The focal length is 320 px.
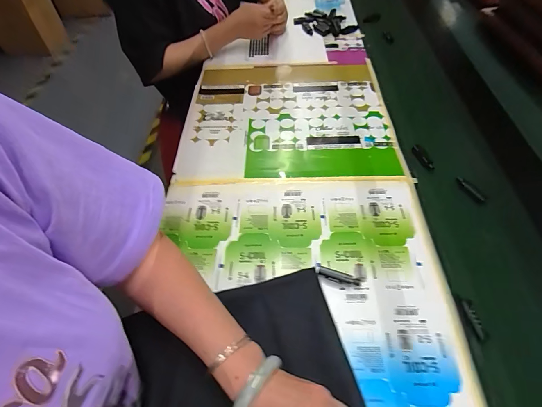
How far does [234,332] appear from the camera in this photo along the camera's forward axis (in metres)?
0.33

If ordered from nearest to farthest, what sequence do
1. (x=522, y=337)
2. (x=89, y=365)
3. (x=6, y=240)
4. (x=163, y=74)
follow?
(x=6, y=240), (x=89, y=365), (x=522, y=337), (x=163, y=74)

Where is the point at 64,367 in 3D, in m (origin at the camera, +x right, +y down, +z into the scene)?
(-0.138, 0.109, 0.211)

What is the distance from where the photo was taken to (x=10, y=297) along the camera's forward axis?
19.0cm

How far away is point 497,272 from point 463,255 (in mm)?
46

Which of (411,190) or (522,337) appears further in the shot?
(411,190)

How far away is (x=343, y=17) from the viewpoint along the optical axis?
0.85 meters

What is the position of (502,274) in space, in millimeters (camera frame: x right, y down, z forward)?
(312, 95, 426)

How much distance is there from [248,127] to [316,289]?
35.4cm

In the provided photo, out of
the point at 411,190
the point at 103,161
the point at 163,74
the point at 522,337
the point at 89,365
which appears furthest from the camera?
the point at 163,74

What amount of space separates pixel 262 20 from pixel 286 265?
1.816 feet

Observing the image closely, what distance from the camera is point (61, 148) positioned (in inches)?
10.30

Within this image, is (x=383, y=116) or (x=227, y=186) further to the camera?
(x=383, y=116)

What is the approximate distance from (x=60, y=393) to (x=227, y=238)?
0.28 meters

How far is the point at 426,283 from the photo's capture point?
418 millimetres

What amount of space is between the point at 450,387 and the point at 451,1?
1.23 metres

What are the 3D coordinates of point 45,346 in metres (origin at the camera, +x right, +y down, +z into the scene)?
(-0.145, 0.091, 0.203)

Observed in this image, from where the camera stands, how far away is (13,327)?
0.618ft

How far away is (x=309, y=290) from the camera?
0.40m

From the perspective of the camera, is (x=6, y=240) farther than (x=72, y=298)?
No

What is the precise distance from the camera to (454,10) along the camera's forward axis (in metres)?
1.09

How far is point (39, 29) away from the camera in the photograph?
6.126 feet

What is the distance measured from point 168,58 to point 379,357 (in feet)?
2.38
